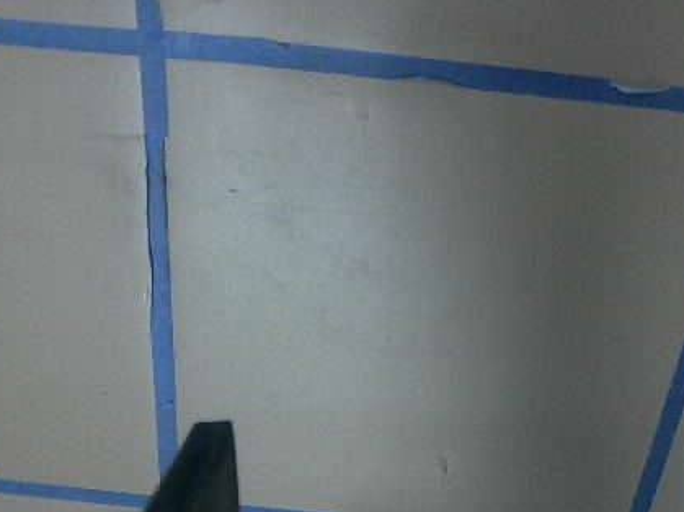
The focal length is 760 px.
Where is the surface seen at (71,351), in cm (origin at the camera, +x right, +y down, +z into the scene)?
(-12.5, 4.4, 36.6)

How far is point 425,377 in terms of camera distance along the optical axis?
352mm

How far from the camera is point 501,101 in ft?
0.95

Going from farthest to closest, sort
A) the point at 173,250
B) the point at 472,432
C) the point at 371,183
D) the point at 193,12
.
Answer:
the point at 472,432, the point at 173,250, the point at 371,183, the point at 193,12

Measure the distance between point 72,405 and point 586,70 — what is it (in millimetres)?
281

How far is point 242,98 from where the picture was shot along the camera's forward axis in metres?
0.30

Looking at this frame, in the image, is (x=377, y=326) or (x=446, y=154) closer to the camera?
(x=446, y=154)

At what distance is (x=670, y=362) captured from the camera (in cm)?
33.4

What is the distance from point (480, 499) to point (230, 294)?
16.4 cm

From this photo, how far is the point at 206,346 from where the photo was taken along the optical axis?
0.36 m

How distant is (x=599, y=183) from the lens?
0.30 m

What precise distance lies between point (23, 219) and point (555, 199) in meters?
0.22

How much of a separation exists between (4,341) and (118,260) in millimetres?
75

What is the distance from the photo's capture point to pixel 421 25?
0.28m

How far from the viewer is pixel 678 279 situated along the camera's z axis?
316mm

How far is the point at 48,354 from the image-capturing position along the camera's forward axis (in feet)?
1.21

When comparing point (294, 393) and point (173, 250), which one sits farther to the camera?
point (294, 393)

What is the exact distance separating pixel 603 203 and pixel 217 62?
6.40 inches

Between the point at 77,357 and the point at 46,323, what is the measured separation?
0.070 feet

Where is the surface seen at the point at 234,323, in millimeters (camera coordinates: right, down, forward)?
(-48, 31, 350)

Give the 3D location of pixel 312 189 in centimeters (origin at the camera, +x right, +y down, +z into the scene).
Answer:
(-1.2, -2.7, 31.6)

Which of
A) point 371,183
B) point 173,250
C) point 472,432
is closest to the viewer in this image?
point 371,183

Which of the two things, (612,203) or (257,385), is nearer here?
(612,203)
